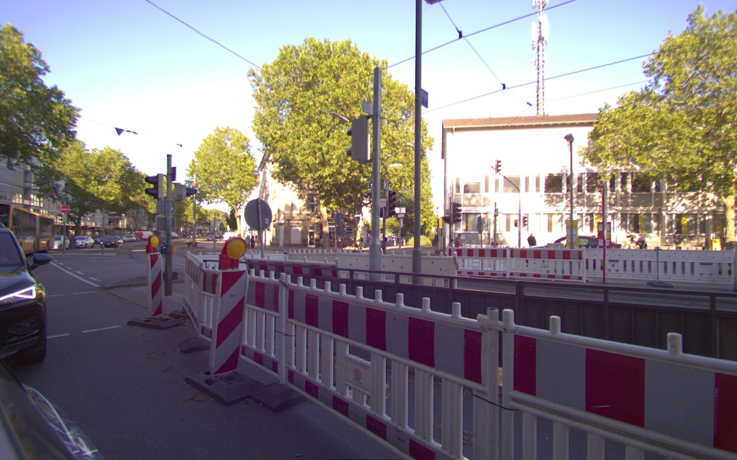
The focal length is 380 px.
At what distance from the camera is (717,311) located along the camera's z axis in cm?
794

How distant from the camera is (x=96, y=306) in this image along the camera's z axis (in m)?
7.89

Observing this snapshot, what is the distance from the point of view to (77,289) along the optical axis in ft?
34.9

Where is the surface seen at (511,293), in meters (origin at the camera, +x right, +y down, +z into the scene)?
(3.97, 1.70, 10.24)

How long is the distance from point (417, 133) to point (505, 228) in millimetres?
35685

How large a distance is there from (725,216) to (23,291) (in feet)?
144

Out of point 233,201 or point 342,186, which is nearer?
point 342,186

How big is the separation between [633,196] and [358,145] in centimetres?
3927

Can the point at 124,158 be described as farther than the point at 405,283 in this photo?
Yes

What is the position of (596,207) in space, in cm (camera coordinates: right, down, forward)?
(2179, -193, 3570)

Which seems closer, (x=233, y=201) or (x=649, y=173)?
(x=649, y=173)

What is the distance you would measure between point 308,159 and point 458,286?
29858 millimetres

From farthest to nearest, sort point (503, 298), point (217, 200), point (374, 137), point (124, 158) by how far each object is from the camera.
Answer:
1. point (124, 158)
2. point (217, 200)
3. point (503, 298)
4. point (374, 137)

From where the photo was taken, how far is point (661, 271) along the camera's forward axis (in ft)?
36.7

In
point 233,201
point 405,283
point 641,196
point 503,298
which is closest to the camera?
point 405,283

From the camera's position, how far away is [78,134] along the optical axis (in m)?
38.0

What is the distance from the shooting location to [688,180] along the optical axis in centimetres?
2682

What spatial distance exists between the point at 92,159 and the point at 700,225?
81.4 m

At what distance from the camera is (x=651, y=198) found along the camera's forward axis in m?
34.9

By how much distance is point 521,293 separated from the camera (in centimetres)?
1084

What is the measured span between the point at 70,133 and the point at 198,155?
25.8 m

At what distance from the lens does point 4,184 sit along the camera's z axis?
187ft

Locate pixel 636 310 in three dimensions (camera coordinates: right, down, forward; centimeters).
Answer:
(563, 163, 786)
